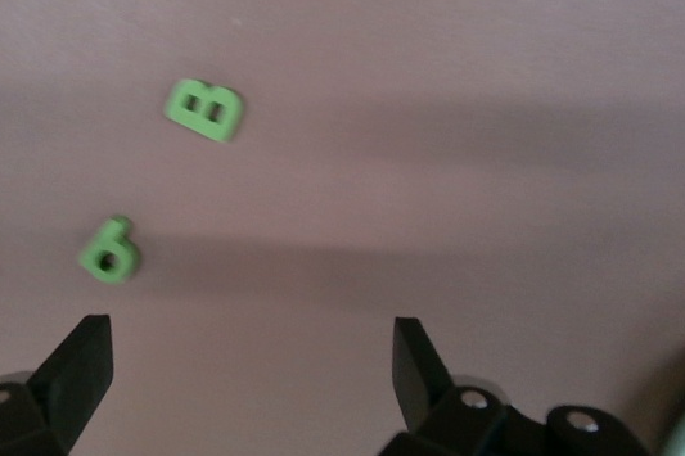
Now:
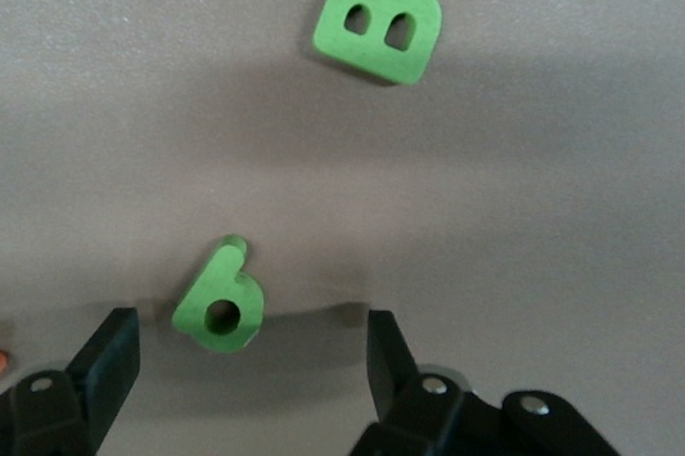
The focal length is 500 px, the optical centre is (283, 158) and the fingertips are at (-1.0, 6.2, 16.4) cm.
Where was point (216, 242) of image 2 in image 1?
[110, 218]
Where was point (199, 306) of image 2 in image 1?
[93, 253]
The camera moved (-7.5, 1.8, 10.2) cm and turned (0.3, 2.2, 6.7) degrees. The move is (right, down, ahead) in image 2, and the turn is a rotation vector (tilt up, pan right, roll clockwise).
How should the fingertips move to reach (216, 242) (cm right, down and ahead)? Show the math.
In image 1: (110, 218)
Lens distortion: small
Corrected for the turn = (110, 218) rotated by (-0.3, -2.2, -6.7) degrees = (97, 243)
Disparity in x = 97 - 216 = -119 px
Pixels from centre = 97 - 283 = -186 px
Depth = (focal length * move right - pixels from centre * move ahead) / disparity = (500 * (-7.5) - (-186) * 10.2) / (-119) = (-3750 - (-1897.2)) / (-119) = -1852.8 / (-119) = 15.6 cm
Right of the camera = (x - centre x) * depth / focal length = (216 - 283) * 15.6 / 500 = -2.1 cm
Down from the camera = (y - centre y) * depth / focal length = (242 - 158) * 15.6 / 500 = 2.6 cm
From the fingertips = (right, down, depth) - fingertips = (-2.1, 2.6, 15.6) - (-1.0, 6.2, 16.4) = (-1.1, -3.6, -0.8) cm
Between the fingers? no
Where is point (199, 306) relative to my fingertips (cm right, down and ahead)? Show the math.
In image 1: (93, 253)
Lens distortion: small
Corrected for the turn = (93, 253) rotated by (-0.3, -2.2, -6.7) degrees = (83, 280)
Disparity in x = 83 - 199 = -116 px
Pixels from centre = 83 - 283 = -200 px
Depth = (focal length * move right - pixels from centre * move ahead) / disparity = (500 * (-7.5) - (-200) * 10.2) / (-116) = (-3750 - (-2040)) / (-116) = -1710 / (-116) = 14.7 cm
Right of the camera = (x - centre x) * depth / focal length = (199 - 283) * 14.7 / 500 = -2.5 cm
Down from the camera = (y - centre y) * depth / focal length = (306 - 158) * 14.7 / 500 = 4.4 cm
From the fingertips = (right, down, depth) - fingertips = (-2.5, 4.4, 14.7) - (-1.0, 6.2, 16.4) = (-1.5, -1.8, -1.7) cm
Between the fingers? no
